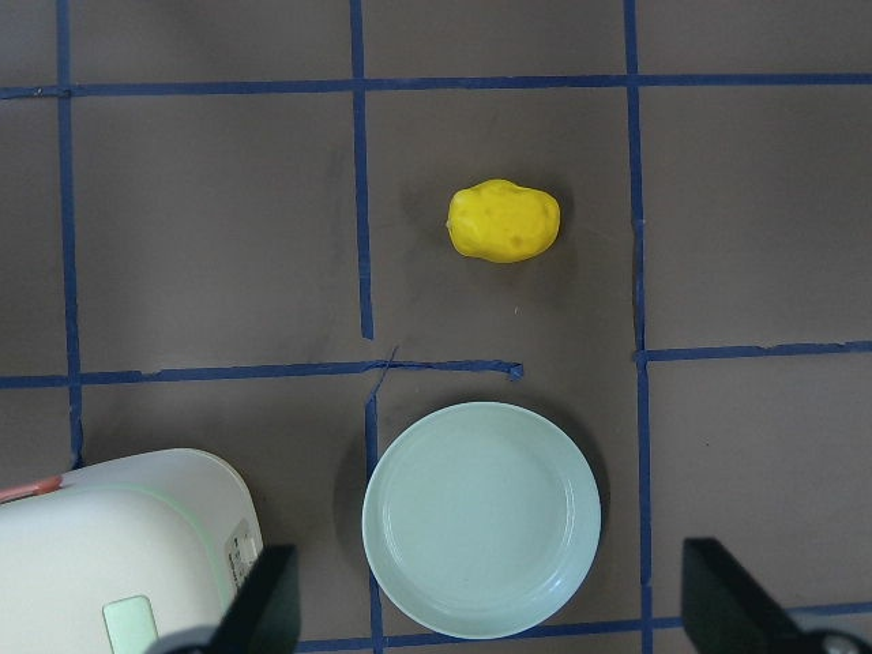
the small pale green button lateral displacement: Left: 0.187 m
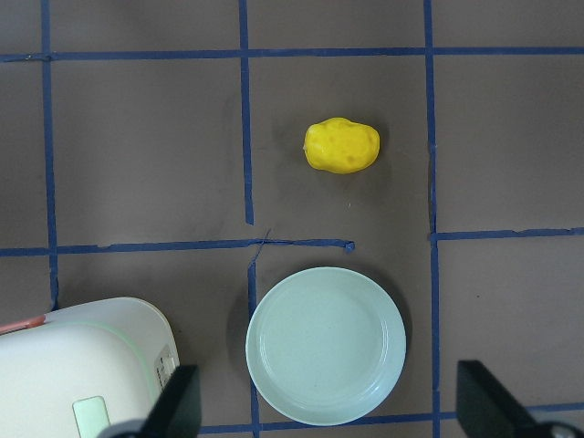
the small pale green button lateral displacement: Left: 0.181 m
